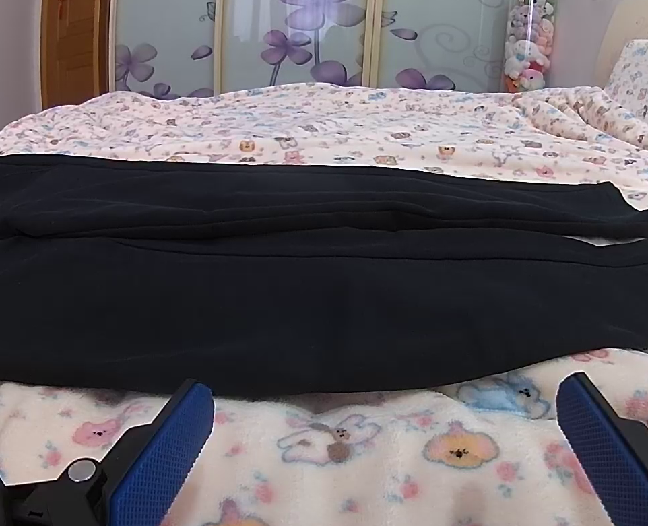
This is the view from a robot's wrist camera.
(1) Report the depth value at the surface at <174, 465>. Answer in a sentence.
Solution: The distance between the lens and the surface at <174, 465> is 8.8 centimeters.
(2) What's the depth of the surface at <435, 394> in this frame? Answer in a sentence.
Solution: From the viewpoint of this photo, the surface at <435, 394> is 19.4 centimeters away.
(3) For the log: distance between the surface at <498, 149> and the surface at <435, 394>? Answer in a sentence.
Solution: Measured in 3D, the distance from the surface at <498, 149> to the surface at <435, 394> is 55.9 centimeters.
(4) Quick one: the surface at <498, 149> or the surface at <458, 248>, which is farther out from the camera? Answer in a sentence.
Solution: Checking the surface at <458, 248> against the surface at <498, 149>, the farther from the camera turns out to be the surface at <498, 149>.
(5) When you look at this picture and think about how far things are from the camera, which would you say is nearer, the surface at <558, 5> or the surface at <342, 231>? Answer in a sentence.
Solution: When the surface at <558, 5> and the surface at <342, 231> are compared by distance to the camera, the closer is the surface at <342, 231>.
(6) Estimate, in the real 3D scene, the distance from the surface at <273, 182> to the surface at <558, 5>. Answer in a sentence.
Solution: Measured in 3D, the distance from the surface at <273, 182> to the surface at <558, 5> is 209.6 centimeters.
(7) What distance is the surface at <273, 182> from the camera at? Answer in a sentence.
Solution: The camera is separated from the surface at <273, 182> by 42.1 centimeters.
